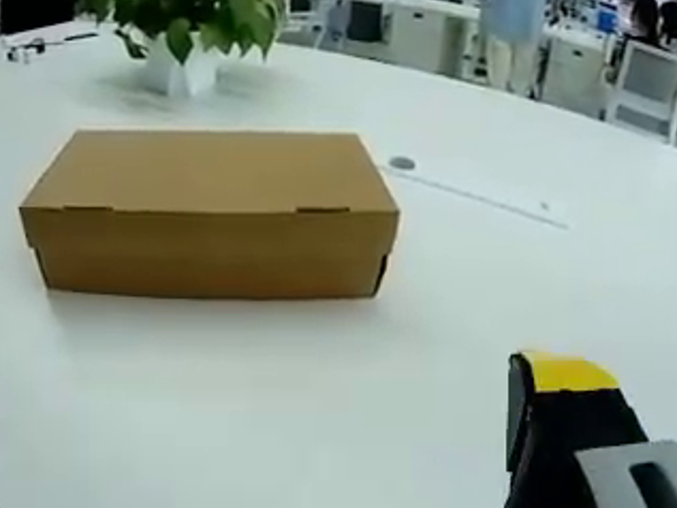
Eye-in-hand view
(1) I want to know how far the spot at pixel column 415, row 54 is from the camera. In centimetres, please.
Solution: 306.9 centimetres
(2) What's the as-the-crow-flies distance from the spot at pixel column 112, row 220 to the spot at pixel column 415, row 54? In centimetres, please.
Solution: 320.4 centimetres
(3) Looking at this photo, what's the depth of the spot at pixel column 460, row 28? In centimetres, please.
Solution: 313.5 centimetres
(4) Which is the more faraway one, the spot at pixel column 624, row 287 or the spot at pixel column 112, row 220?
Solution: The spot at pixel column 624, row 287
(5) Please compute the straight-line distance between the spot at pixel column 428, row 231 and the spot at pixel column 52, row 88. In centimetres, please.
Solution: 81.6 centimetres
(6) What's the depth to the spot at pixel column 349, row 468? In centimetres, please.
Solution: 26.7 centimetres
